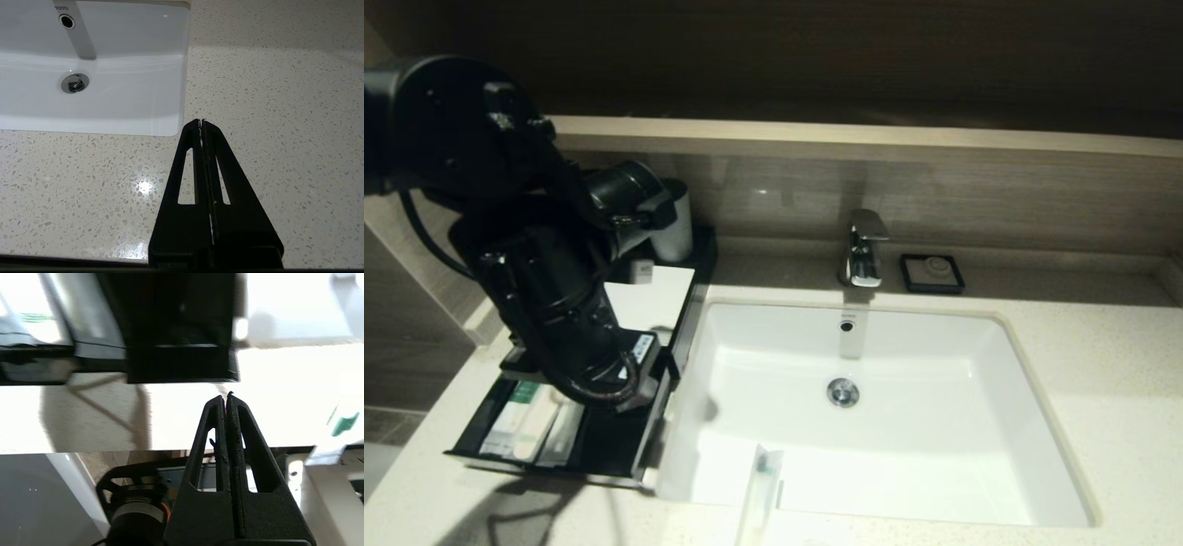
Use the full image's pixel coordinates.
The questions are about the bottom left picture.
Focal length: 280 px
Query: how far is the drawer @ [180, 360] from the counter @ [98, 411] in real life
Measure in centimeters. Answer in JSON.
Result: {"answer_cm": 12.8}
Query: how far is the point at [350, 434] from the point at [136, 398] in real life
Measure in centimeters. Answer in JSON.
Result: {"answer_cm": 23.6}
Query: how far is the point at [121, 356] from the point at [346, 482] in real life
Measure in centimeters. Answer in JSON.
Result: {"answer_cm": 31.9}
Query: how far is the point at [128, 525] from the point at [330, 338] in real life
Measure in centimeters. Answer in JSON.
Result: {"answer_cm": 34.5}
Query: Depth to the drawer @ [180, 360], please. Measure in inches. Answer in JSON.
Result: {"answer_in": 8.7}
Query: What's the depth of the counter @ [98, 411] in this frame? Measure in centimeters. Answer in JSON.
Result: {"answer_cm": 30.6}
